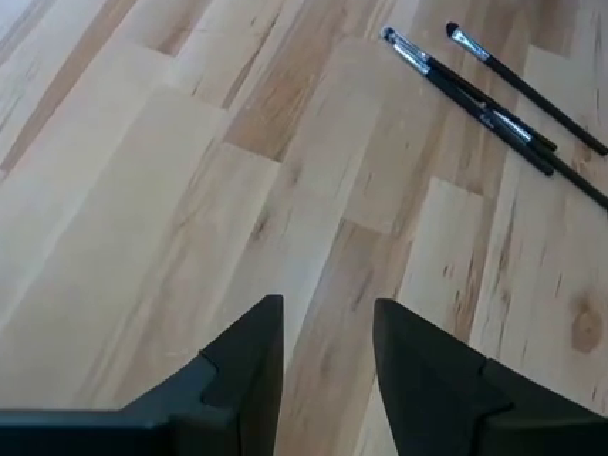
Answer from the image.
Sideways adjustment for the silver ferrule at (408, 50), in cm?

right 6.8

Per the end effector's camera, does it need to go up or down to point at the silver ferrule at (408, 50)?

up

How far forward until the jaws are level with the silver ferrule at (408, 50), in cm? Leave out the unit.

25.0

